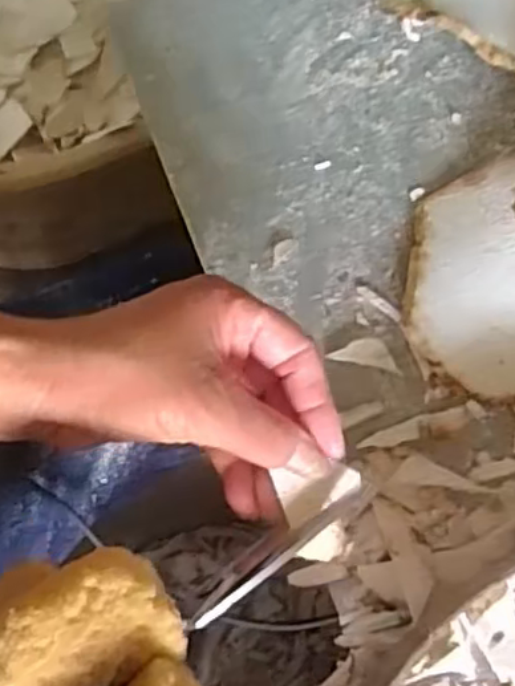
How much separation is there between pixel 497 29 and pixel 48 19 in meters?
0.512

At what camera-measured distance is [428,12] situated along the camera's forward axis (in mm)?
476

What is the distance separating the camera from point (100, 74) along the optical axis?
2.701 feet

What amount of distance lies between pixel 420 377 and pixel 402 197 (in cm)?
10.3

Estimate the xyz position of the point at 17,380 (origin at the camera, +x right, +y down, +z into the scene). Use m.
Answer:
(-0.083, 0.013, 0.274)

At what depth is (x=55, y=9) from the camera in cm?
82.0

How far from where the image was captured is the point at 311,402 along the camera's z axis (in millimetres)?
318

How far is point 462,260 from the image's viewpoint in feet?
1.361

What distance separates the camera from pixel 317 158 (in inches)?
17.74

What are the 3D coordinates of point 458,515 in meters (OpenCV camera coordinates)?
(0.090, 0.078, 0.376)

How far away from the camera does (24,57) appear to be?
80.3 centimetres

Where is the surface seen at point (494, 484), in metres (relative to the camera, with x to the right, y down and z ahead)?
(0.107, 0.065, 0.382)

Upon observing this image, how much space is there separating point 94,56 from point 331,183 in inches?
18.61

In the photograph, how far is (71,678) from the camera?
23.4cm

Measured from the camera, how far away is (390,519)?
36.8 centimetres

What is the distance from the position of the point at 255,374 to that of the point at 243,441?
45 millimetres
